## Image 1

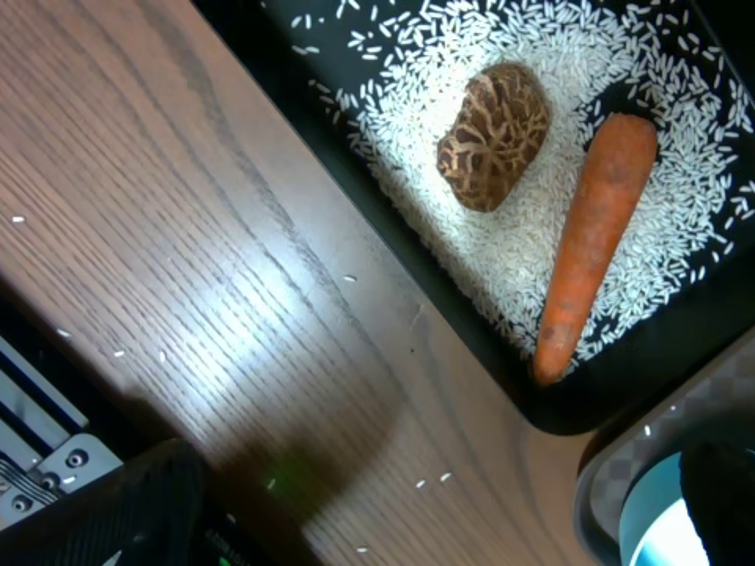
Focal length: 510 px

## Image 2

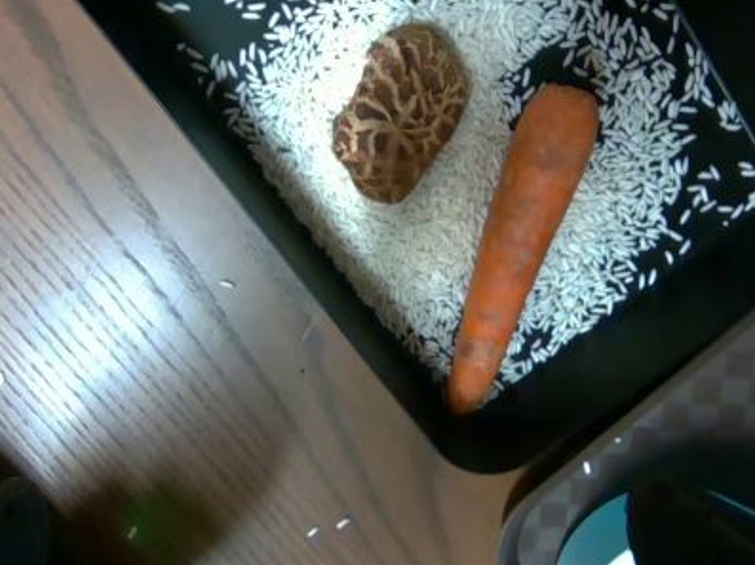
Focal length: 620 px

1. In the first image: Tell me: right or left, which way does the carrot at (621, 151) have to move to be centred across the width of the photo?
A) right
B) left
B
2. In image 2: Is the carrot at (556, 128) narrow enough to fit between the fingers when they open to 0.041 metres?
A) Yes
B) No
A
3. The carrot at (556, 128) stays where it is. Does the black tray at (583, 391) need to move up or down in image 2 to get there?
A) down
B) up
B
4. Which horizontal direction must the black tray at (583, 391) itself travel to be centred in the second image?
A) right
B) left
B
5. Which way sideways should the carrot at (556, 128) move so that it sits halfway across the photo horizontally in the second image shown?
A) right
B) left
B
